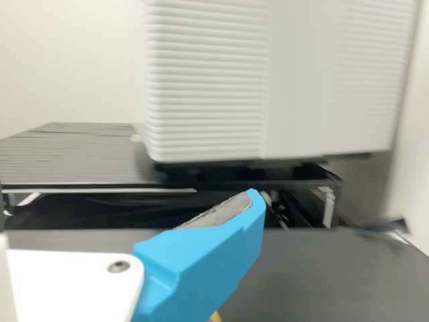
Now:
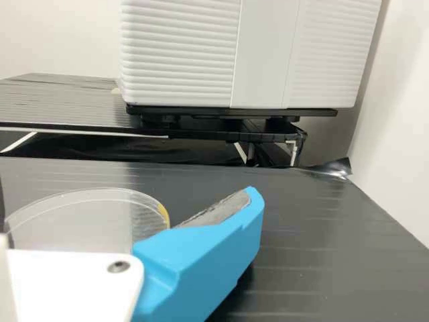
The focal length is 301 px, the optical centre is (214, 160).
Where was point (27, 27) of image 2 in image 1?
[48, 79]
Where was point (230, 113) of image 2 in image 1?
[259, 162]
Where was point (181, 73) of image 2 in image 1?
[209, 127]
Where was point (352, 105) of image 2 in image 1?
[390, 148]
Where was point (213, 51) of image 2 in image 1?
[241, 102]
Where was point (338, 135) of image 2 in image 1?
[375, 178]
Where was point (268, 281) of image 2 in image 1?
out of view
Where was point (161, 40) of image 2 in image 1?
[187, 96]
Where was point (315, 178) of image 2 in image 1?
[369, 241]
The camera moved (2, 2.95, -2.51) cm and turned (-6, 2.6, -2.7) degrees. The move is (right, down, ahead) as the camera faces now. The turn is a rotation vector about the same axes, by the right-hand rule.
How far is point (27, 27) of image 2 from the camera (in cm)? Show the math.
Match in image 1: (48, 79)
Lens distortion: small
Corrected for the turn = (48, 79) rotated by (6, -2.6, 2.7) degrees = (28, 33)
Parallax in y = 33 - 27 = 6 px, too small to triangulate
Depth by eye: about 93.4 cm
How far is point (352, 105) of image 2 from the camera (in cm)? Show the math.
Match in image 1: (390, 148)
Lens distortion: small
Corrected for the turn = (390, 148) rotated by (6, -2.6, 2.7) degrees = (375, 125)
Parallax in x = 375 - 352 = 23 px
Pixels from centre = 375 - 214 = 161 px
Depth = (focal length * move right - pixels from centre * move ahead) / parallax = (301 * 2 - 161 * (-2.51)) / 23 = (602 - (-404.11)) / 23 = 1006.11 / 23 = 43.7 cm
